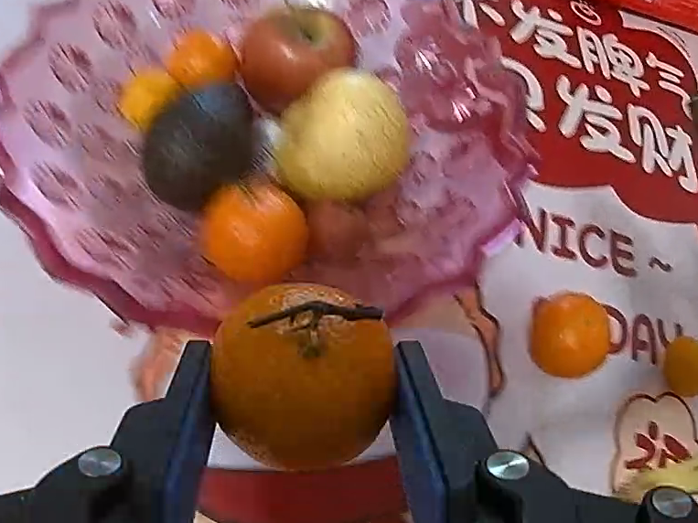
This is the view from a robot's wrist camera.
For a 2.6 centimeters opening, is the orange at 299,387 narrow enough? No.
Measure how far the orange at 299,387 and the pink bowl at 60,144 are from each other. 21.3 centimeters.
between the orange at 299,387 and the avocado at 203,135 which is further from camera The avocado.
